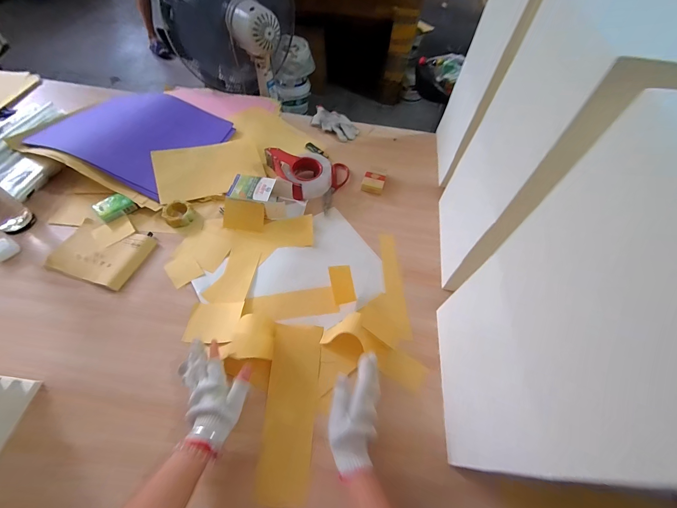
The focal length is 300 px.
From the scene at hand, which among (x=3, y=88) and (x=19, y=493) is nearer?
(x=19, y=493)

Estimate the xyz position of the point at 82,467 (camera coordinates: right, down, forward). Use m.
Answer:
(-0.392, 0.326, 0.452)

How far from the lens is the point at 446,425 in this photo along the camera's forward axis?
1.615 ft

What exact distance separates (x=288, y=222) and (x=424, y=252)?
1.103 feet

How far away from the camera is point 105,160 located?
724mm

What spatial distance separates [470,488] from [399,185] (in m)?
0.65

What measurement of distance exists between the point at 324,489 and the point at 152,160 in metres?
0.80

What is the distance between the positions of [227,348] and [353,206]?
45.3 cm

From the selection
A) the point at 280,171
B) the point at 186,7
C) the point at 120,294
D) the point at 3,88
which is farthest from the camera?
the point at 186,7

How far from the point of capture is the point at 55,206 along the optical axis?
2.365ft

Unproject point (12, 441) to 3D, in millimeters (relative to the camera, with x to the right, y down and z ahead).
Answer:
(-502, 289, 455)

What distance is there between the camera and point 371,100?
99.12 inches

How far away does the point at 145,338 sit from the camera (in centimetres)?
56.0

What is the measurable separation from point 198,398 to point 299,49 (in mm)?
2255

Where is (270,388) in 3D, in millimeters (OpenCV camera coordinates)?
(-119, 235, 518)

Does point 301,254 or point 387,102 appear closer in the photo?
point 301,254

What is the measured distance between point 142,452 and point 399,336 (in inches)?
18.12

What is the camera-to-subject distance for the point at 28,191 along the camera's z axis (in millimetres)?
712

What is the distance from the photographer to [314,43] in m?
2.23

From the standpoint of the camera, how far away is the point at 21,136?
0.76 m

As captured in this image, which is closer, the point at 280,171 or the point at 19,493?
the point at 19,493

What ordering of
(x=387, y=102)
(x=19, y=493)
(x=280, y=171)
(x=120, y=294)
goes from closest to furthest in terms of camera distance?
(x=19, y=493)
(x=120, y=294)
(x=280, y=171)
(x=387, y=102)

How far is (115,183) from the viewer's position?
719mm
